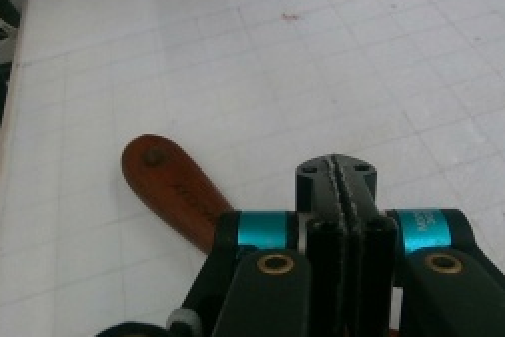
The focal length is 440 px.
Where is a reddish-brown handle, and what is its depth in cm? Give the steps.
Position in the image: (169, 183)
Opposite edges: (155, 212), (199, 168)
Size in the image = √((199 - 155)² + (212 - 168)²) = 62 px
Real size ≈ 2.2 cm
Depth = focal length · real size / size in the image = 440 · 2.2 / 62 = 15.6 cm
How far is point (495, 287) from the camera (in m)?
0.063
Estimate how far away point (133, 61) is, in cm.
22.3
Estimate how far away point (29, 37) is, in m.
0.248
